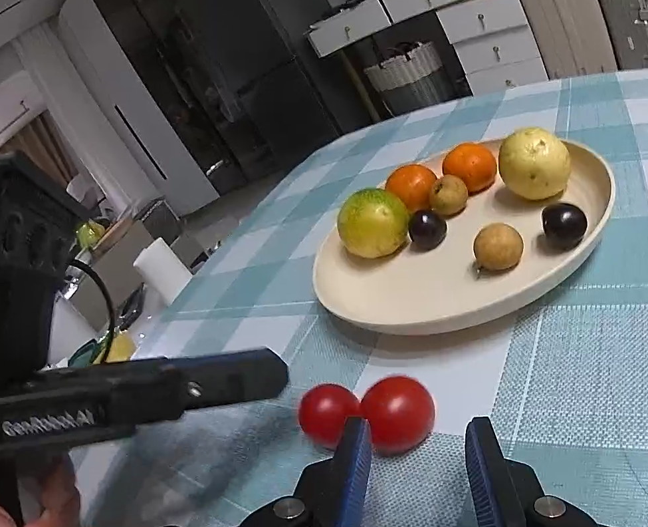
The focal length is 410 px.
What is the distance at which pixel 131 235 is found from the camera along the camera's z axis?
4.532 feet

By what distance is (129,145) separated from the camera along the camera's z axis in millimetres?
3582

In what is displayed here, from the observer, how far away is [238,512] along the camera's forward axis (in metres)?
0.188

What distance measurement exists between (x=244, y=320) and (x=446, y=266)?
18.4cm

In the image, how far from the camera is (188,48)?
261.0cm

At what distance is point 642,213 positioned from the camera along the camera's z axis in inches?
7.51

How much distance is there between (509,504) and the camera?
6.8 centimetres

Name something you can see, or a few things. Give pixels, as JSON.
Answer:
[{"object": "cream plate", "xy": [444, 303]}]

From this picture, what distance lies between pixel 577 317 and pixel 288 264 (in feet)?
0.879

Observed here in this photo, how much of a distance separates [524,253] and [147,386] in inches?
8.00

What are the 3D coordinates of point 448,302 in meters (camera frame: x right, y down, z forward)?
(0.069, 0.021, 0.220)

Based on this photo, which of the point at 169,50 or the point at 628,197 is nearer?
the point at 628,197

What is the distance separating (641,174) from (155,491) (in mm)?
414

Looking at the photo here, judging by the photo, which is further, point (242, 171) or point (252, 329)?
point (242, 171)

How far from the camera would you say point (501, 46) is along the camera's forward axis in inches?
58.20

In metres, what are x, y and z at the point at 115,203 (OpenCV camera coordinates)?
(-2.027, -0.632, 3.548)

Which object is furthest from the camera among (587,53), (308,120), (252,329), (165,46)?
(165,46)

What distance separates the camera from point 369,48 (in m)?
2.183
